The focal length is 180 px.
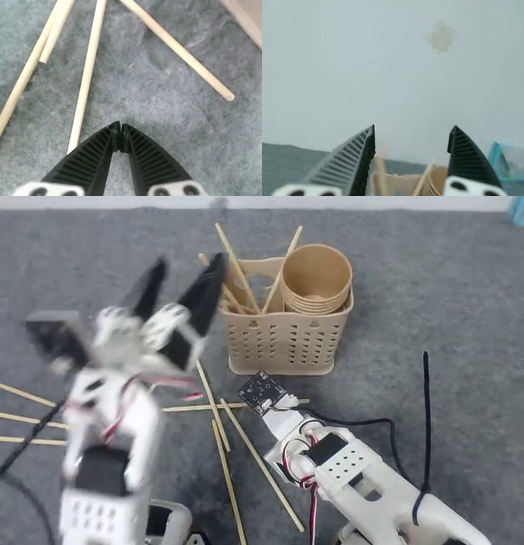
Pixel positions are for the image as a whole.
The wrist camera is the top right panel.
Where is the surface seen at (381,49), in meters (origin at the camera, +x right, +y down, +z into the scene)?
(-0.025, -0.110, 0.417)

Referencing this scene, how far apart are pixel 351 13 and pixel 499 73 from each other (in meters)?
0.379

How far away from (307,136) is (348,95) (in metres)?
0.157

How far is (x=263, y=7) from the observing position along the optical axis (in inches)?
13.62

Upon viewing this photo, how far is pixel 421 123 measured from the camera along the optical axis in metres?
0.503

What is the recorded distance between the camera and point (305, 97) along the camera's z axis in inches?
17.10

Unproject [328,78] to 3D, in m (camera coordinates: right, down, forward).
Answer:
(-0.148, -0.045, 0.427)

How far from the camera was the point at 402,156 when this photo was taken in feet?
1.777

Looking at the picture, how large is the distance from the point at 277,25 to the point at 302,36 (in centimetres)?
4.9

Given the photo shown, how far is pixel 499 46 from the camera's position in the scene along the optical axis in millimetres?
439

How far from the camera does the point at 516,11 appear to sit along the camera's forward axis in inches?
16.12

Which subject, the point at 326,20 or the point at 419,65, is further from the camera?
the point at 419,65

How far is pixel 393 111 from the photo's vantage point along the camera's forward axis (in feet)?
1.584

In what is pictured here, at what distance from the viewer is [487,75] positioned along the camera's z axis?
0.464 m

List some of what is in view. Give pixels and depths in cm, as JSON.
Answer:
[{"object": "pale wall", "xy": [393, 61], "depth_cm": 43.0}]

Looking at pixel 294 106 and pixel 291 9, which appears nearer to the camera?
pixel 291 9

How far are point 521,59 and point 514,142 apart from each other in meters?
0.254
